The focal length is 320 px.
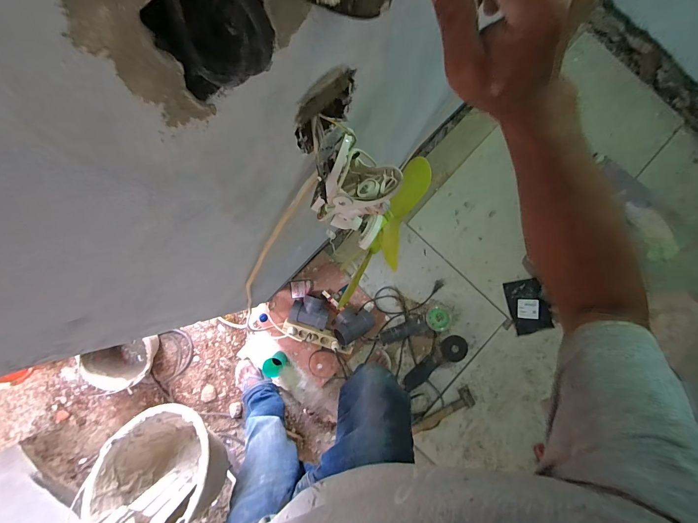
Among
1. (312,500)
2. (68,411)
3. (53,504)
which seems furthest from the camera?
(68,411)

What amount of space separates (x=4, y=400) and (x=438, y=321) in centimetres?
169.3

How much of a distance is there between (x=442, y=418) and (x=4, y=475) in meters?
1.485

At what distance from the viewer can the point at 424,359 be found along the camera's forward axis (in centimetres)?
123.6

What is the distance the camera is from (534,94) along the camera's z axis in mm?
222

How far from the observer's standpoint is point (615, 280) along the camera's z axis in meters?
0.300

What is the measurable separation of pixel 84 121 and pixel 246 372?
1295 millimetres

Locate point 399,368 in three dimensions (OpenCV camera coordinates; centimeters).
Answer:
(20.5, 43.9, 128.9)

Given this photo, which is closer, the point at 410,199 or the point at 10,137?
the point at 10,137

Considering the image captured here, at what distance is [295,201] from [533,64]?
0.297 m

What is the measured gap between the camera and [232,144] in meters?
0.235

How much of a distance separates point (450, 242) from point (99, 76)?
131.5 centimetres

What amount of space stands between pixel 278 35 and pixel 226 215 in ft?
0.605

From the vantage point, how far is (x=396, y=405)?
29.35 inches

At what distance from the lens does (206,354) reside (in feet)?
4.239

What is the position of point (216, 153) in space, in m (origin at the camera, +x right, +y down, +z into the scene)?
(-0.096, -0.078, 0.228)

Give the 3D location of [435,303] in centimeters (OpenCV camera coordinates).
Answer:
(35.3, 17.2, 129.2)

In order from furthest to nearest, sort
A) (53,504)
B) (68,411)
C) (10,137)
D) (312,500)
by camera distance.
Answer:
(68,411) → (53,504) → (312,500) → (10,137)

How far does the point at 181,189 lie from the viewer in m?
0.231

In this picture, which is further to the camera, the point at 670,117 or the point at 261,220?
the point at 670,117

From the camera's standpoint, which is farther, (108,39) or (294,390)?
(294,390)

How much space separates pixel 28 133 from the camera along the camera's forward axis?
0.125 metres

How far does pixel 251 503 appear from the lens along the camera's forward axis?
2.034 feet
